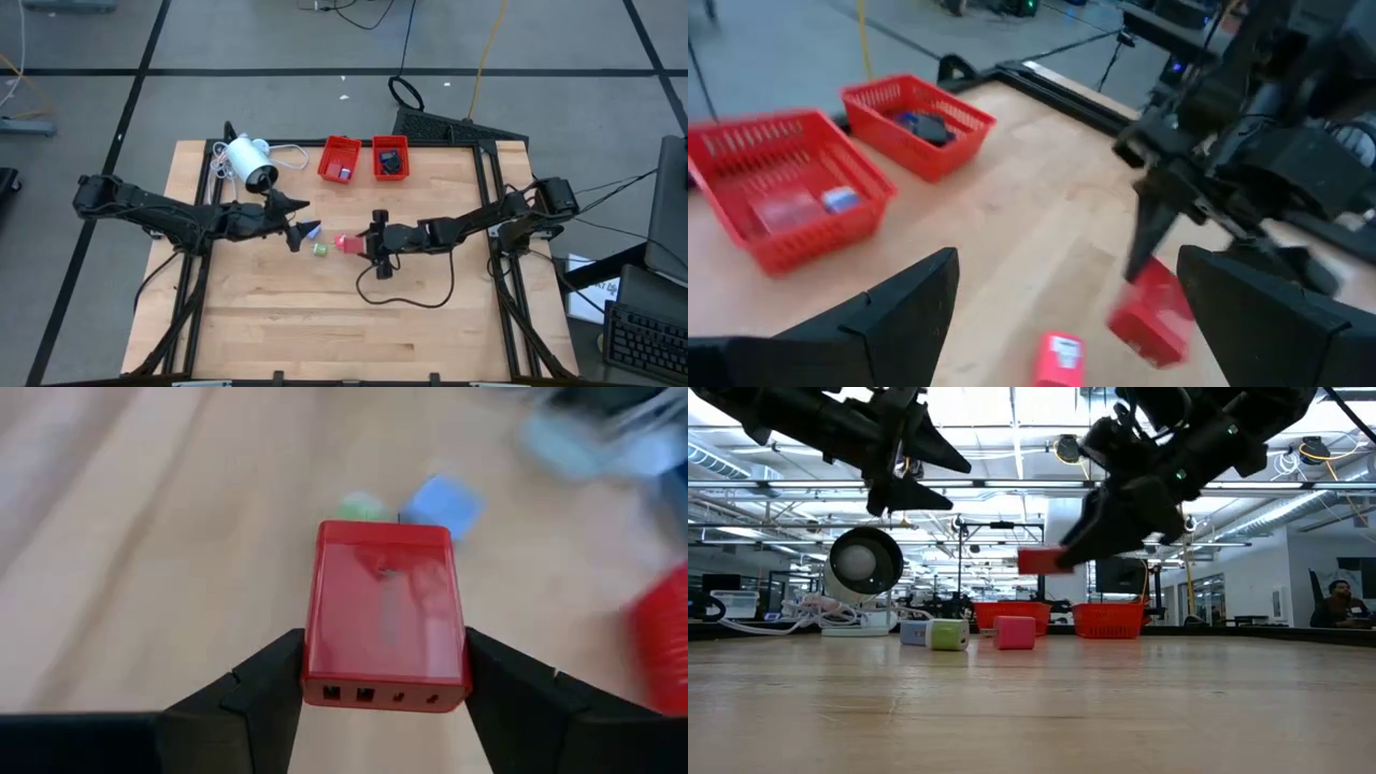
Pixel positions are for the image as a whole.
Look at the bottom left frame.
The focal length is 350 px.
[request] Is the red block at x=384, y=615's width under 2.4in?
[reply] Yes.
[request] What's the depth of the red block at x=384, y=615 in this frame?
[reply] 4in.
